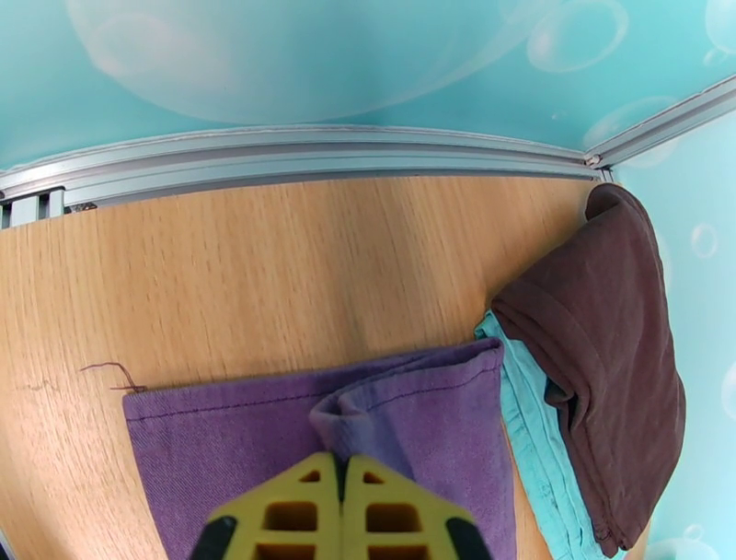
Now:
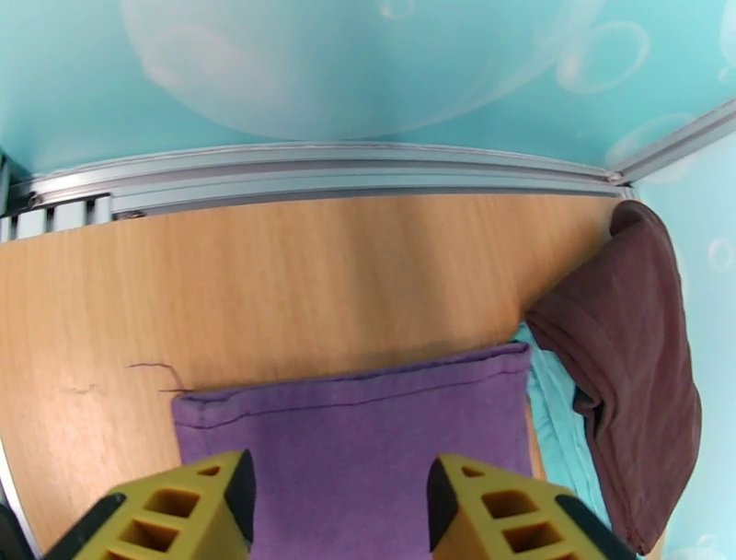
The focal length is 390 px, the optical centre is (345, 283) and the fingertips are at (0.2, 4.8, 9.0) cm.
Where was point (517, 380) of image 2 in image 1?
[495, 378]
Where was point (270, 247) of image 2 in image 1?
[217, 235]
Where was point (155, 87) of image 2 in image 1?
[103, 78]
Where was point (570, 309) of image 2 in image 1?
[539, 296]
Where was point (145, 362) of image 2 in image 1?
[95, 358]
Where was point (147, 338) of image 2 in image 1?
[95, 333]
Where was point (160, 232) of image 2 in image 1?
[107, 224]
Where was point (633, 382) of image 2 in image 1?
[610, 373]
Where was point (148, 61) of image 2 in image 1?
[95, 52]
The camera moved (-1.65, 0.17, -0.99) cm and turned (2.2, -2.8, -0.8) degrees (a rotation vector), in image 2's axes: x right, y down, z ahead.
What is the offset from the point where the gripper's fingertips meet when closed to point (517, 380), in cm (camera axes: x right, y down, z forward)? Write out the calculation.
Same point in image 1: (495, 378)
Lens distortion: too large to triangulate
Estimated depth ≈ 23.0 cm
Right of the camera ≈ 11.3 cm
Down from the camera ≈ 6.4 cm
Offset = (right, down, depth) - fingertips = (11.3, 6.4, 23.0) - (0.2, 4.8, 9.0) = (11.1, 1.6, 14.0) cm
Between the fingers? no
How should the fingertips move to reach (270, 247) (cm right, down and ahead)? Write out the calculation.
Same point in image 1: (217, 235)
Lens distortion: small, but the shift is too small to rely on once the turn is undone
Estimated depth ≈ 20.7 cm
Right of the camera = (x - centre x) * depth / focal length = (270 - 345) * 20.7 / 390 = -4.0 cm
Down from the camera = (y - centre y) * depth / focal length = (247 - 283) * 20.7 / 390 = -1.9 cm
Offset = (right, down, depth) - fingertips = (-4.0, -1.9, 20.7) - (0.2, 4.8, 9.0) = (-4.2, -6.7, 11.7) cm
Between the fingers? no
